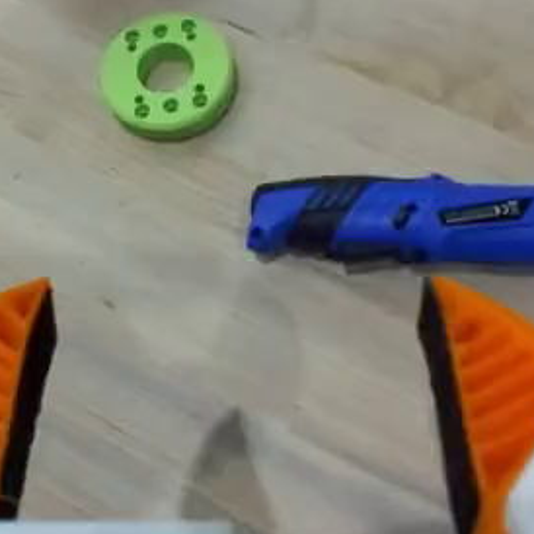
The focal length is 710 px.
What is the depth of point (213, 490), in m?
0.404
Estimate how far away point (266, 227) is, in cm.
41.1
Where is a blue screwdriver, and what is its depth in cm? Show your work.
Position in the image: (343, 219)
Endpoints: (451, 261), (452, 181)
Size in pixels = √((452 - 451)² + (261 - 181)²) = 80 px
True size ≈ 4.5 cm
Depth = focal length · true size / size in pixels = 710 · 4.5 / 80 = 39.9 cm
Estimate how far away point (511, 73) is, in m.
0.460
